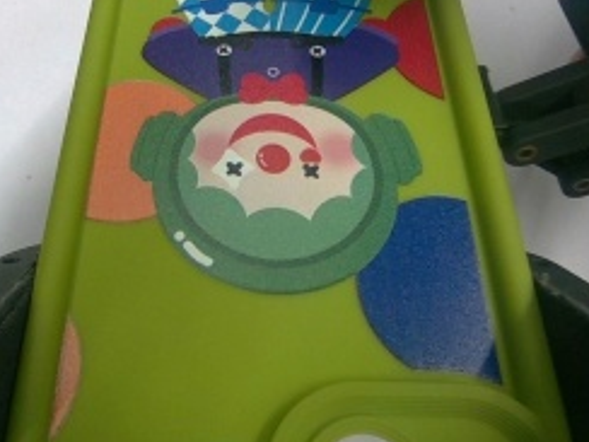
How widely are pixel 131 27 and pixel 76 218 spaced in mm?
37

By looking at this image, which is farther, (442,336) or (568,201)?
(568,201)

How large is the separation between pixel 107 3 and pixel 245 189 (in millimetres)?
43

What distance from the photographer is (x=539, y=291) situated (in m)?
0.08

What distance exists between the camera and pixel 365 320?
0.235 ft

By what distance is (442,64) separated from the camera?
0.10m

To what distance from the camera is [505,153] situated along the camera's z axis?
14.0 cm

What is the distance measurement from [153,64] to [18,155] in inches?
5.01

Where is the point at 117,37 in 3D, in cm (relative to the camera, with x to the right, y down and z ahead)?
(-3.0, -3.1, 8.6)

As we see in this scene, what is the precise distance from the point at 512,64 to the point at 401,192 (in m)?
0.19

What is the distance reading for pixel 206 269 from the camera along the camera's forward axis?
70mm

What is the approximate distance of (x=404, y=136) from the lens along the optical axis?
0.283 ft

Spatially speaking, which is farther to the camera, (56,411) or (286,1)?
(286,1)

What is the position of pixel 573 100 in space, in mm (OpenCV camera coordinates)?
(66, -29, 137)

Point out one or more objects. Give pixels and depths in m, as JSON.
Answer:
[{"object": "green phone case", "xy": [252, 312], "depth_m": 0.069}]

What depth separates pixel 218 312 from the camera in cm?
6.8

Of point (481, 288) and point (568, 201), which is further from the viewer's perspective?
point (568, 201)

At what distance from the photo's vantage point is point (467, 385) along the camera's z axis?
6.9cm
